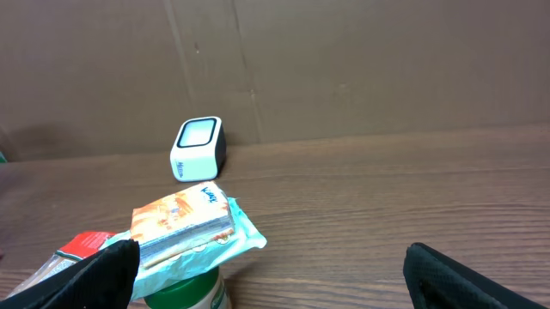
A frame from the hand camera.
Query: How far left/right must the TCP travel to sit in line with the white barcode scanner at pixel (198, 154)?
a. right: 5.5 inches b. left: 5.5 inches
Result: b.
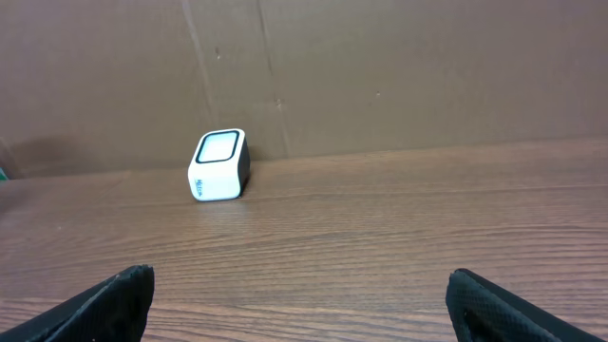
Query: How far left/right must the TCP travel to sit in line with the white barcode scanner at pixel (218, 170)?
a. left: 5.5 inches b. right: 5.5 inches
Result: a.
